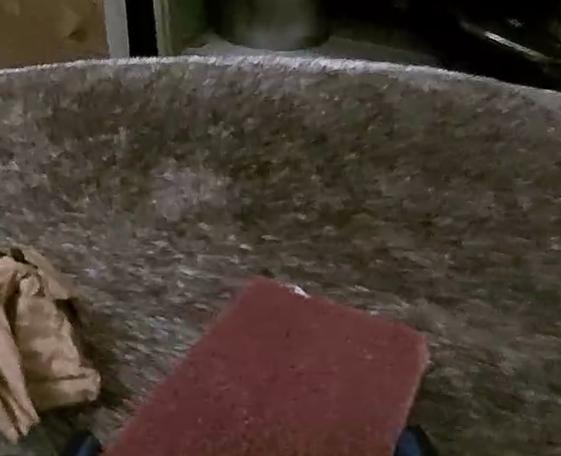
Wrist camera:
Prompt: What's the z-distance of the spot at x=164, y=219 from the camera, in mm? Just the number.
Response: 196

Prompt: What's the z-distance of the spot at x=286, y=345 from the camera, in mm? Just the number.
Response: 130

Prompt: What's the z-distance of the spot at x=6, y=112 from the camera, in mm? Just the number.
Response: 246

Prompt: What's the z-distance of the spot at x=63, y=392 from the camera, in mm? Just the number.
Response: 125

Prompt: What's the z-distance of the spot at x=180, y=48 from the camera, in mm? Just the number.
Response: 694

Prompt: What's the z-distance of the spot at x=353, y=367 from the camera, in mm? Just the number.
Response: 126

